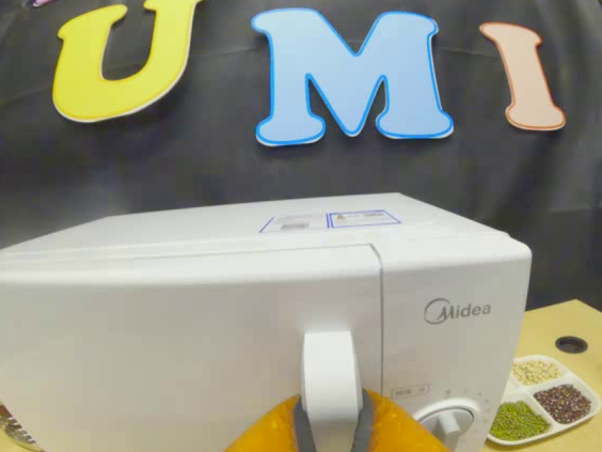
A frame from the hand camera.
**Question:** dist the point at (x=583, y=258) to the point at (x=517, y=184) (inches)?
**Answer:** around 10.6 in

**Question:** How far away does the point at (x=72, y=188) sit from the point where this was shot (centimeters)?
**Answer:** around 54.5 cm

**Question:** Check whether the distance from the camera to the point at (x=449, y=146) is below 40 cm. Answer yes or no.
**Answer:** no

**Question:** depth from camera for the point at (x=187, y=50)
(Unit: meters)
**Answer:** around 0.539 m

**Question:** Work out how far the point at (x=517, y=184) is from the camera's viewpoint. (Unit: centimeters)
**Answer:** around 59.5 cm

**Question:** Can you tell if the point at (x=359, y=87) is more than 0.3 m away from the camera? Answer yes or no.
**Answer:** yes

